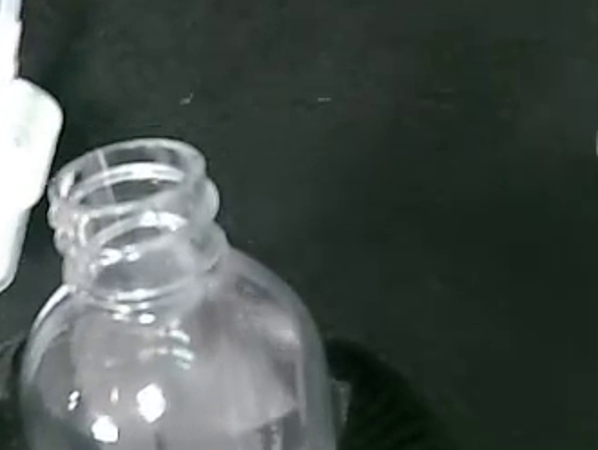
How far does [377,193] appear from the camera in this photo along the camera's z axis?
159mm

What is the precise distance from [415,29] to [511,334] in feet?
0.220

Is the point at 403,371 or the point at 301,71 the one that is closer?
the point at 301,71

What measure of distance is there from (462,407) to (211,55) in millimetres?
94

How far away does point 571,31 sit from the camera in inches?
5.63

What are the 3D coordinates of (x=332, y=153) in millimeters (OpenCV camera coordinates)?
(6, -13, 155)

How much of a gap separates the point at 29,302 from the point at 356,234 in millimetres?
73

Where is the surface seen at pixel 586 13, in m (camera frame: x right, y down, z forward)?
(0.045, -0.034, 0.142)

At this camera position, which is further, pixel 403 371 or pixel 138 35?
pixel 403 371

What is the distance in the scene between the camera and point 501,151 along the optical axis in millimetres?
154

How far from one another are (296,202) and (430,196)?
2.5 centimetres

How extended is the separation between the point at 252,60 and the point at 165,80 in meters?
0.016

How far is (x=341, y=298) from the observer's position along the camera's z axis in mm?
172

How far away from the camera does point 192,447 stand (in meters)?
0.113

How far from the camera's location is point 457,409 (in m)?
0.185

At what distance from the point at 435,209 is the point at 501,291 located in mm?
23

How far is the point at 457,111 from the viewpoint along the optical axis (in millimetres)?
151

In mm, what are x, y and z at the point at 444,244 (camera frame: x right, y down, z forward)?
(28, 4, 164)

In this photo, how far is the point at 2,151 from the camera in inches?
5.59

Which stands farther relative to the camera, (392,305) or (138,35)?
(392,305)

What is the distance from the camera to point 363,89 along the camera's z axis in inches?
5.87
